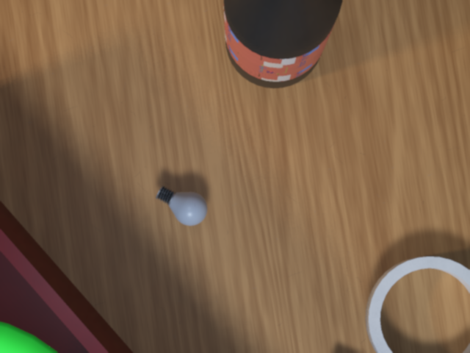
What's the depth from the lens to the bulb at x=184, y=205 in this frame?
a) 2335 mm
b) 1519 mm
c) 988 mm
c)
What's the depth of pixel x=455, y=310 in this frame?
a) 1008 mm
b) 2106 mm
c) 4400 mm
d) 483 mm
a)
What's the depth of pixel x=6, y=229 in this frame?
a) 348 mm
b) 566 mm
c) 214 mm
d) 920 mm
d)
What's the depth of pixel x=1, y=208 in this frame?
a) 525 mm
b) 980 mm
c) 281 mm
b)
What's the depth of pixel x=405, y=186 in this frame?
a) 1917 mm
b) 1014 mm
b)
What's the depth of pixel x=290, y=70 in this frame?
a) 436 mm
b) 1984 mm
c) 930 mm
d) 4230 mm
c)
